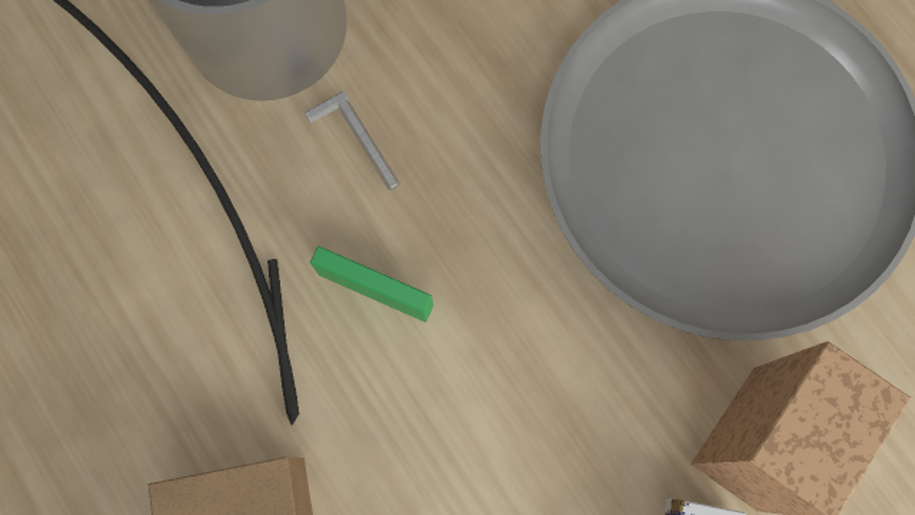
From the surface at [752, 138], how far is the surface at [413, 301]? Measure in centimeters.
21

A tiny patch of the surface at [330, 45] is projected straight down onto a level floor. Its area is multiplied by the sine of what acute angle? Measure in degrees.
1

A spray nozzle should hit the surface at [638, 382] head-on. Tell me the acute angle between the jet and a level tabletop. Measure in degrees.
90

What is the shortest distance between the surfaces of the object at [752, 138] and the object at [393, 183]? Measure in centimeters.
8

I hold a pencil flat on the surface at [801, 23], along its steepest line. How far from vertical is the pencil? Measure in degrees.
62

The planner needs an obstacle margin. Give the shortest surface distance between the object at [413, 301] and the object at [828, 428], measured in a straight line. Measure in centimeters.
16

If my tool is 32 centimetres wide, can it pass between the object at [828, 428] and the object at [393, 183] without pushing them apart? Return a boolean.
False

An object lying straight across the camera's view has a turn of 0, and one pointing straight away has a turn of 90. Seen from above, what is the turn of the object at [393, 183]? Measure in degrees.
59

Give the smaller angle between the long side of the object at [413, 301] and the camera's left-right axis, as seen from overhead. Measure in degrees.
24

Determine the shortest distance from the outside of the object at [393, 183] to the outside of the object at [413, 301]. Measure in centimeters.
5

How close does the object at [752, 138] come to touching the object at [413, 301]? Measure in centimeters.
8

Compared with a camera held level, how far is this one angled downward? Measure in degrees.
77

